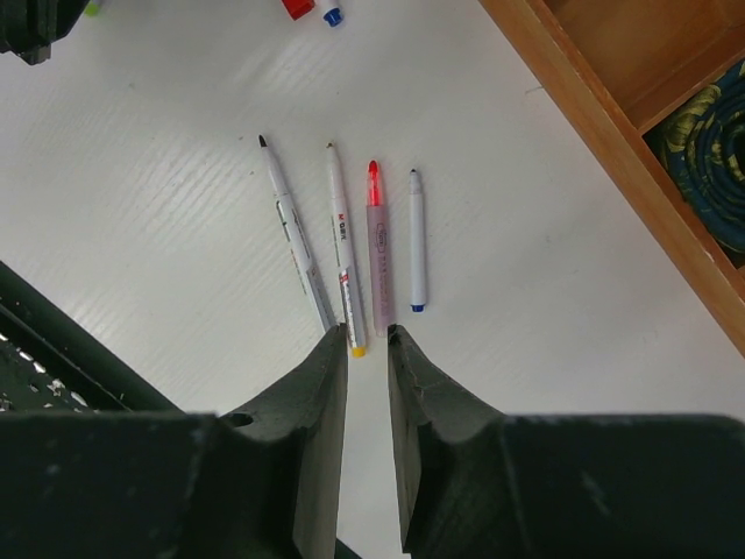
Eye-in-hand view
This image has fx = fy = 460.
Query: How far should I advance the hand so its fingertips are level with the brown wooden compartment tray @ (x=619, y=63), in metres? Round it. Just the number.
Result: 0.16
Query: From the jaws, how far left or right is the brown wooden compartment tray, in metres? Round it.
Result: right by 0.13
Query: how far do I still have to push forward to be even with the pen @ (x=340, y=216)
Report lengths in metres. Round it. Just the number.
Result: 0.11
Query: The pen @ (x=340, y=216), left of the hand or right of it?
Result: left
